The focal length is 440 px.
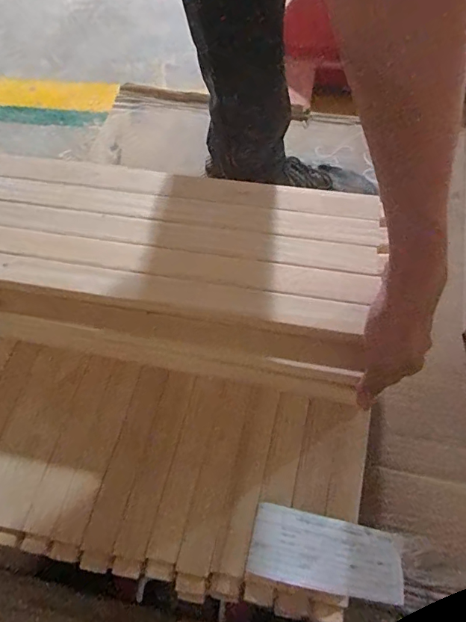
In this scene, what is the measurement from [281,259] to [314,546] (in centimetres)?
25.2

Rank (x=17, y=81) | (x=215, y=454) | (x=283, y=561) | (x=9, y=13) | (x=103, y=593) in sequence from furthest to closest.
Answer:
(x=9, y=13), (x=17, y=81), (x=103, y=593), (x=215, y=454), (x=283, y=561)

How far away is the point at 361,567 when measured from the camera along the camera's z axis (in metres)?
0.391

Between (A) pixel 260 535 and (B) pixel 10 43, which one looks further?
(B) pixel 10 43

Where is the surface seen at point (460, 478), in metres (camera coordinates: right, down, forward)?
(0.256, 0.189, 0.500)

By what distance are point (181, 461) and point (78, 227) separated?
25.2 centimetres

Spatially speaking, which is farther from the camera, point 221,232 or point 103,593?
point 103,593

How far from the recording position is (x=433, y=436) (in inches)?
20.66

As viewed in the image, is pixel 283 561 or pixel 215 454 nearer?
pixel 283 561

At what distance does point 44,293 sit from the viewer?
418 mm

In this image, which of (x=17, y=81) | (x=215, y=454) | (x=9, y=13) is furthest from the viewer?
(x=9, y=13)

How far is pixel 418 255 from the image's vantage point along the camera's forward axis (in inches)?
11.23

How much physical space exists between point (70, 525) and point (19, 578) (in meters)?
0.140

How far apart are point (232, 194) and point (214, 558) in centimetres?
33.9

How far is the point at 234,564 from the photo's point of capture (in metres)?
0.390

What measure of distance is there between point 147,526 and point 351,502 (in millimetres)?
190

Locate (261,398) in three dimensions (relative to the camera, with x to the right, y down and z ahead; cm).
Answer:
(2.9, 8.7, 44.6)

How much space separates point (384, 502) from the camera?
1.645ft

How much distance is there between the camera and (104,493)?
426 millimetres

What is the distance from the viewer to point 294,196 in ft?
1.423

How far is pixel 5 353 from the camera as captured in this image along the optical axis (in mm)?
481

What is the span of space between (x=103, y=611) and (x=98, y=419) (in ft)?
0.697

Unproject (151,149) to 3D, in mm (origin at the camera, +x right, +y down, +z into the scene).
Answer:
(-160, -316, 866)
